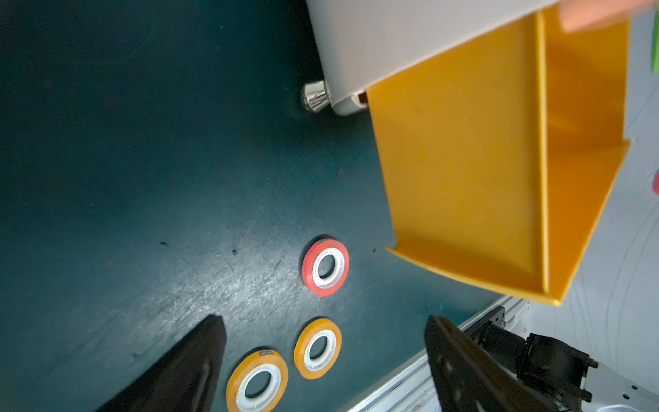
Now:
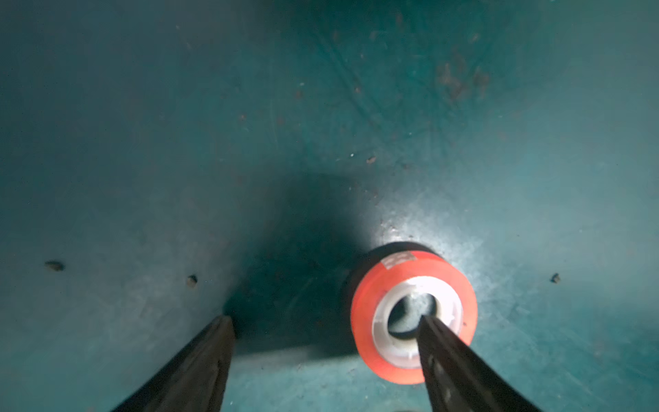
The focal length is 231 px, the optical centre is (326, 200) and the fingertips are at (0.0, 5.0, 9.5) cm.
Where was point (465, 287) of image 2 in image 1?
[345, 252]
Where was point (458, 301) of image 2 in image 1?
[343, 259]
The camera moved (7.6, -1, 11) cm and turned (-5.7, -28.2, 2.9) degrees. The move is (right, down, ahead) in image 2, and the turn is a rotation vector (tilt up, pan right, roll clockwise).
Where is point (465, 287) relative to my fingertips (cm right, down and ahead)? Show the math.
Same point in image 1: (345, 252)
Lens distortion: small
Without the rotation = (345, 252) rotated by (5.7, 28.2, -2.9) degrees = (476, 231)
Parallax in y = 231 − 287 = -56 px
Pixels from centre = 231 − 200 = 31 px
Depth = (focal length × move down − pixels from centre × move ahead) / parallax = (231 × (-1) − 31 × 11) / (-56) = (-231 − 341) / (-56) = -572 / (-56) = 10.2 cm
Right of the camera ≈ 6.2 cm
Down from the camera ≈ 3.6 cm
From the fingertips = (right, down, depth) − fingertips = (6.2, 3.6, 10.2) − (0.0, 5.0, 9.5) = (6.2, -1.4, 0.7) cm
Between the fingers? no
